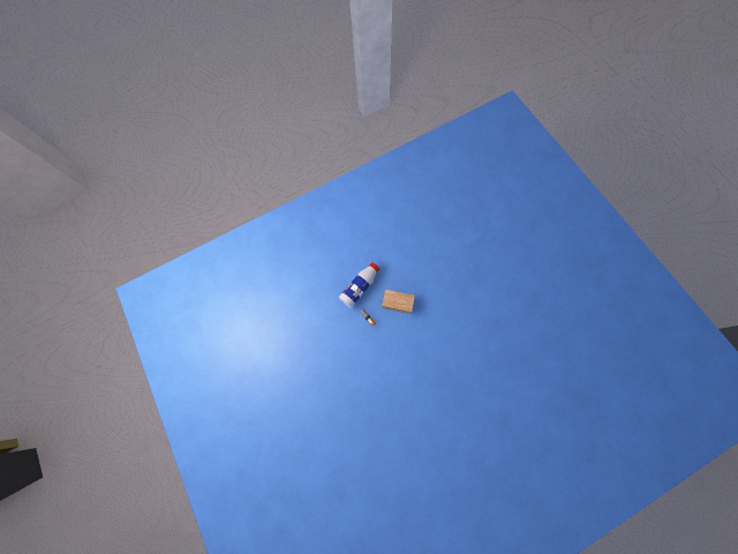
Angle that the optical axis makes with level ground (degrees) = 73
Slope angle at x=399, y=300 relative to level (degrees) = 0
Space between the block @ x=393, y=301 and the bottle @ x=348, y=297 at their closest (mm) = 42
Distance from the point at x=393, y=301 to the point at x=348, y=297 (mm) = 117
